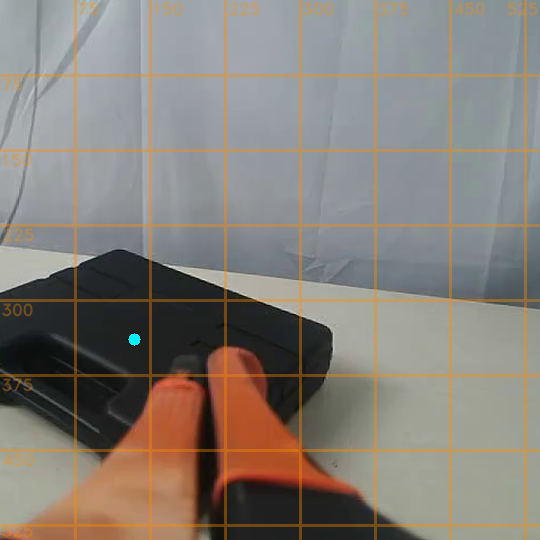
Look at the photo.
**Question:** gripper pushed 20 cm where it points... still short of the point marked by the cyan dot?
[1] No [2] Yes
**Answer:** [2]

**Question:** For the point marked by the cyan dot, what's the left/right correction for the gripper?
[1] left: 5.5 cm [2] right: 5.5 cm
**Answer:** [1]

